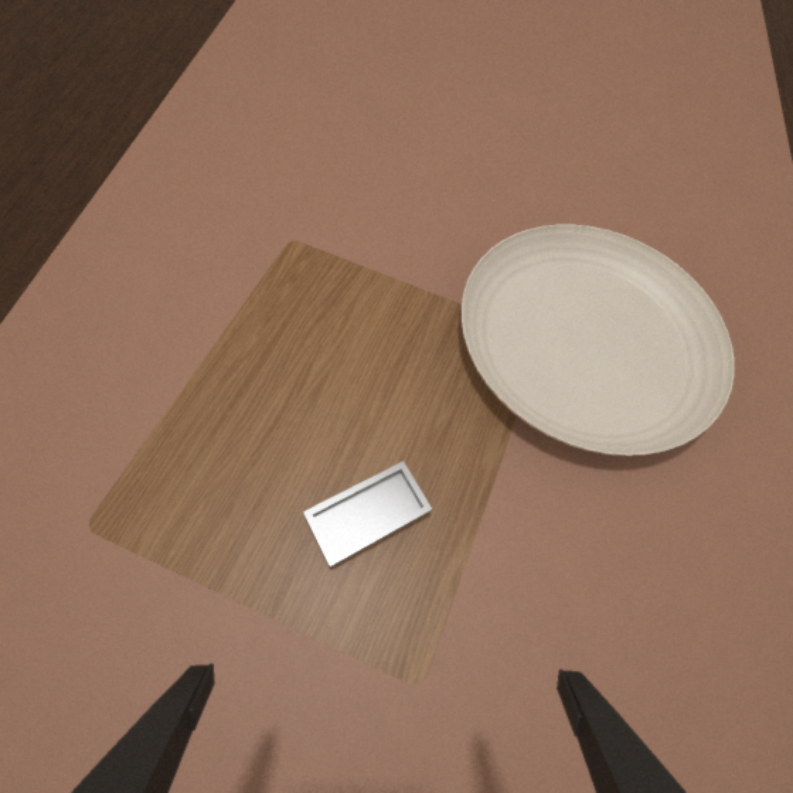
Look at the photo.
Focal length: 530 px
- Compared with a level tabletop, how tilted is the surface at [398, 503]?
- 0 deg.
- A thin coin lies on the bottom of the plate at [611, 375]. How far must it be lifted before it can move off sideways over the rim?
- 0.022 meters.
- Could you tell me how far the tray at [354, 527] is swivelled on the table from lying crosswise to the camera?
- 30 deg.
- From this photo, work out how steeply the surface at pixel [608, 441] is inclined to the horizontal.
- 30 deg.
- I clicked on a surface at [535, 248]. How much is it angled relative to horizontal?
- 36 deg.
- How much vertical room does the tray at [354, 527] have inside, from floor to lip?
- 0.008 meters.
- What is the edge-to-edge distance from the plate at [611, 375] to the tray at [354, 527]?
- 0.086 meters.
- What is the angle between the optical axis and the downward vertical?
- 28 deg.
